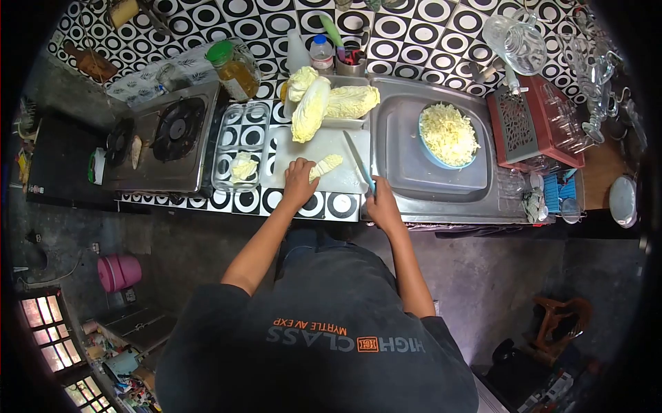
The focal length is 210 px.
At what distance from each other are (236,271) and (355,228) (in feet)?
3.789

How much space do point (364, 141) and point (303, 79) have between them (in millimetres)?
258

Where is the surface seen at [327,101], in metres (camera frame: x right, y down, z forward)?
(-0.005, -0.264, 0.525)

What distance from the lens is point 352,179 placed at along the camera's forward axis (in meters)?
0.611

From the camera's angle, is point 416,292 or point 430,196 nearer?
point 416,292

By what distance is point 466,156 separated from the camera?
499 millimetres

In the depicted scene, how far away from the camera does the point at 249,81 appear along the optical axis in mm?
622

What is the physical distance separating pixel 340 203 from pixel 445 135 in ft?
1.173

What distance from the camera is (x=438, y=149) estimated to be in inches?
19.69

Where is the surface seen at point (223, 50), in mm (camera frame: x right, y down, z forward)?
(-288, -408, 415)

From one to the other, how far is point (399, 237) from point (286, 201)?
0.285 meters

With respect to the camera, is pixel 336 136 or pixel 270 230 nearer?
pixel 270 230

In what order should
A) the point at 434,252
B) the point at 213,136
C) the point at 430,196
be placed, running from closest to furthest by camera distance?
the point at 213,136 < the point at 430,196 < the point at 434,252

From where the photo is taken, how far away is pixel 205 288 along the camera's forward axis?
30.4 cm

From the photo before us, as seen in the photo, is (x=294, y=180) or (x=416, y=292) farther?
(x=294, y=180)

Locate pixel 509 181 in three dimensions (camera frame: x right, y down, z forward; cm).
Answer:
(71.8, -7.5, 61.9)

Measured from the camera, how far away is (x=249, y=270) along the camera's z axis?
1.253 ft

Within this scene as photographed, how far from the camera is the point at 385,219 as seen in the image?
1.533 feet

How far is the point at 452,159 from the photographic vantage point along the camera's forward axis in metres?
0.500

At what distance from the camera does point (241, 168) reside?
609mm

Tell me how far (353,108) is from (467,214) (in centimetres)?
50.2

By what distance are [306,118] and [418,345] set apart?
51.3 cm

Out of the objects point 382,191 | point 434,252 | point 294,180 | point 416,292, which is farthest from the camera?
point 434,252
